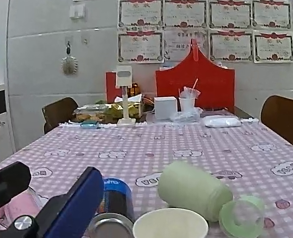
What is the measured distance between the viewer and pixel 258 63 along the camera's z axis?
1422mm

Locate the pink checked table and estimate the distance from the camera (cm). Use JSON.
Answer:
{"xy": [248, 150], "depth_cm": 66.4}

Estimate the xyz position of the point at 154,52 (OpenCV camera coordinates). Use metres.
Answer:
(0.042, -0.387, 1.475)

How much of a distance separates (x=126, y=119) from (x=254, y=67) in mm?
875

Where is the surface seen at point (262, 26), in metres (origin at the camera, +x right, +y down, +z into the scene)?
(0.684, -0.559, 1.373)

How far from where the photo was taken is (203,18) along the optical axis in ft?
4.61

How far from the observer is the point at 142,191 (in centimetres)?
49.7

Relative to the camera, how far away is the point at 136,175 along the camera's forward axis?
0.57 meters

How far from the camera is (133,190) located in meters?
0.50

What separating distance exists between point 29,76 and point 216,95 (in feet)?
3.94

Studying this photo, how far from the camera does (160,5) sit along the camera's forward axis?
1.42 meters

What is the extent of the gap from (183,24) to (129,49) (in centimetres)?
35.4

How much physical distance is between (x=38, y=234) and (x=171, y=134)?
82.0 centimetres

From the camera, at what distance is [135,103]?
3.789ft

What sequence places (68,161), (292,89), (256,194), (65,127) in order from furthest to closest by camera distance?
(292,89)
(65,127)
(68,161)
(256,194)

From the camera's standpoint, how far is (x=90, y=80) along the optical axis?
1548 millimetres

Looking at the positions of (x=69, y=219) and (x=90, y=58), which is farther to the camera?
(x=90, y=58)

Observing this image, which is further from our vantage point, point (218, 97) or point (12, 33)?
point (12, 33)
